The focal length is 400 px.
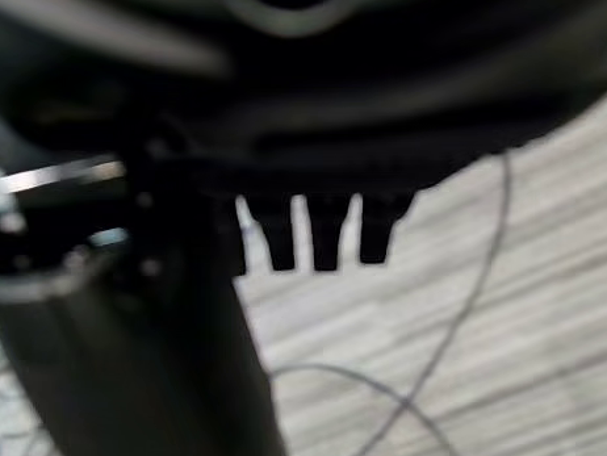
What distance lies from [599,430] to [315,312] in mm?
413

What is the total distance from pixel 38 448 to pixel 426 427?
29.04 inches

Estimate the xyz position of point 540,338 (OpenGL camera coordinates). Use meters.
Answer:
(0.328, -0.152, -0.521)

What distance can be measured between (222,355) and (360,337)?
56.0cm

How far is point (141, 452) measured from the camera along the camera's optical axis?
6.7cm

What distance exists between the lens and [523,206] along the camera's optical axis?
58.5 cm

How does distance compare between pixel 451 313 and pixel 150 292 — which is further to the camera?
pixel 451 313

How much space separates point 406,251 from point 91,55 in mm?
605

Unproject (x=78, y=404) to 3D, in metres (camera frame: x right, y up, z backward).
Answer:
(-0.036, -0.028, -0.062)

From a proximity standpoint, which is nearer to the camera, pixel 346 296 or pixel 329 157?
pixel 329 157

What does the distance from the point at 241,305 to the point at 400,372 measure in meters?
0.55

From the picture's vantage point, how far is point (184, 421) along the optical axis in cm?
6.9

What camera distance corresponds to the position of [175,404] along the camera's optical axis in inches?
2.64

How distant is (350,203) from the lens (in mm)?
111

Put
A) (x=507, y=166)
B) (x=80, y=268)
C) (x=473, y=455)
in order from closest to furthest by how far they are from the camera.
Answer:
(x=80, y=268), (x=473, y=455), (x=507, y=166)

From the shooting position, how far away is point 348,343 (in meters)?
0.60

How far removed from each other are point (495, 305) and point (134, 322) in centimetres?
58.7

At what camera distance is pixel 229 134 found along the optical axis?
0.06m

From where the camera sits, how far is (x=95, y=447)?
6.6 cm

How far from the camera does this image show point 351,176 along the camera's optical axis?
68mm

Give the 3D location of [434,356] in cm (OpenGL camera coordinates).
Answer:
(19.3, -18.8, -55.7)

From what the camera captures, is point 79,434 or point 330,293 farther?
point 330,293

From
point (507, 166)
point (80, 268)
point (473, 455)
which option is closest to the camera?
point (80, 268)
